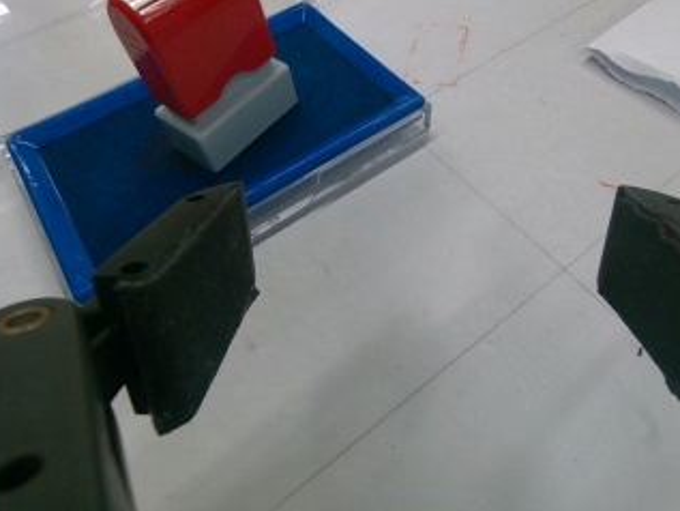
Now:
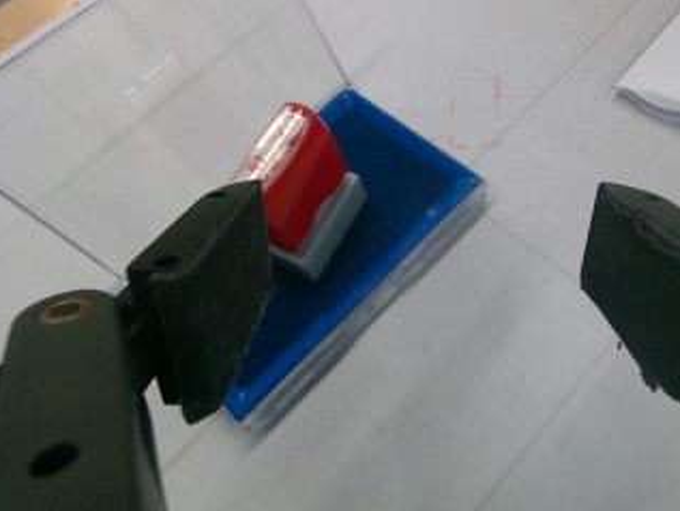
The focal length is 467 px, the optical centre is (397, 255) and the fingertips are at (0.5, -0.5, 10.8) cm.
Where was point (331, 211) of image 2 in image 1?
[248, 92]
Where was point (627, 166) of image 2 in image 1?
[587, 123]
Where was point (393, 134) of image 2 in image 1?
[342, 48]
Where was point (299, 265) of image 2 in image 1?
[196, 139]
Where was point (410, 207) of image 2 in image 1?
[343, 116]
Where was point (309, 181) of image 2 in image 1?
[220, 41]
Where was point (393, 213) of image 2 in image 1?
[323, 120]
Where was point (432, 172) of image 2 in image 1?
[374, 88]
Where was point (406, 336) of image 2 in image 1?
[308, 251]
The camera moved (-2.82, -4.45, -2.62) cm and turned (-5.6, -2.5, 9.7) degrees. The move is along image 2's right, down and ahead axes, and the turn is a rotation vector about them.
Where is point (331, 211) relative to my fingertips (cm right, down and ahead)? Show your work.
In image 1: (248, 92)
Lens distortion: small
With the camera's turn undone = (248, 92) rotated by (5.6, 2.5, -9.7) degrees = (235, 69)
Parallax in y = 69 - 211 = -142 px
Pixels from centre = 69 - 255 = -186 px
Depth = (focal length * move down - pixels from centre * move ahead) / parallax = (467 * (-4.45) - (-186) * (-2.62)) / (-142) = (-2078.15 - 487.32) / (-142) = -2565.47 / (-142) = 18.1 cm
Right of the camera = (x - centre x) * depth / focal length = (331 - 397) * 18.1 / 467 = -2.6 cm
Down from the camera = (y - centre y) * depth / focal length = (211 - 255) * 18.1 / 467 = -1.7 cm
Offset = (right, down, depth) - fingertips = (-2.6, -1.7, 18.1) - (0.5, -0.5, 10.8) = (-3.1, -1.2, 7.3) cm
Between the fingers? no
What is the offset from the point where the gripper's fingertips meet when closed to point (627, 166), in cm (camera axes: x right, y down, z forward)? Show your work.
In image 1: (587, 123)
Lens distortion: small
With the camera's turn undone = (587, 123) rotated by (5.6, 2.5, -9.7) degrees = (588, 35)
Parallax in y = 35 - 166 = -131 px
Pixels from centre = 35 - 255 = -220 px
Depth = (focal length * move down - pixels from centre * move ahead) / parallax = (467 * (-4.45) - (-220) * (-2.62)) / (-131) = (-2078.15 - 576.4) / (-131) = -2654.55 / (-131) = 20.3 cm
Right of the camera = (x - centre x) * depth / focal length = (627 - 397) * 20.3 / 467 = 10.0 cm
Down from the camera = (y - centre y) * depth / focal length = (166 - 255) * 20.3 / 467 = -3.9 cm
Offset = (right, down, depth) - fingertips = (10.0, -3.9, 20.3) - (0.5, -0.5, 10.8) = (9.5, -3.4, 9.5) cm
Between the fingers? no
